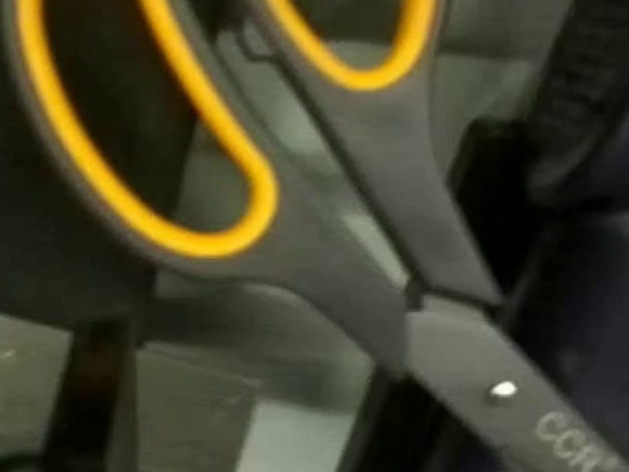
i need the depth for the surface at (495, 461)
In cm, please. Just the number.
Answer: 22.2
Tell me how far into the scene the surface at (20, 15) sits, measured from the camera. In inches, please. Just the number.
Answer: 7.1
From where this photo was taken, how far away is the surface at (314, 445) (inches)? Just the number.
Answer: 10.2
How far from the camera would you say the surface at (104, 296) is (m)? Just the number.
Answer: 0.214
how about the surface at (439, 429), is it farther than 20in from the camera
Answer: Nope.
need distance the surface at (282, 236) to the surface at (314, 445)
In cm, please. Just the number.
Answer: 8.7
